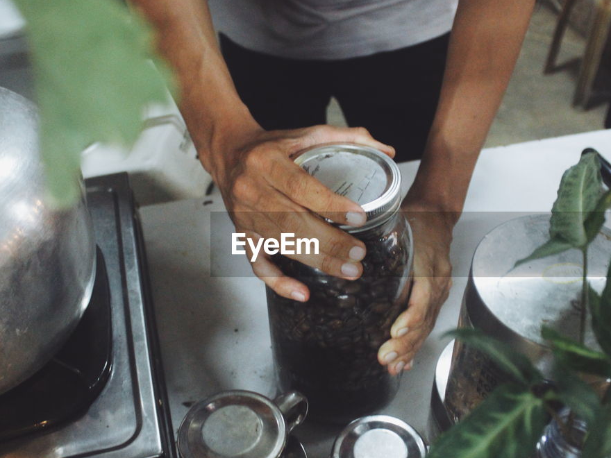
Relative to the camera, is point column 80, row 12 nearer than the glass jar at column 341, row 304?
Yes
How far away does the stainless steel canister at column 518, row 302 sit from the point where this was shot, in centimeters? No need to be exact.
39 centimeters
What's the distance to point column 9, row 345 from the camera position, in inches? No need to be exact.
16 inches
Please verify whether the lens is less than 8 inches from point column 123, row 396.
No
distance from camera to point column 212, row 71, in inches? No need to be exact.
23 inches
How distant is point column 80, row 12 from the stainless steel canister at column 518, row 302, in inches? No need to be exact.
11 inches
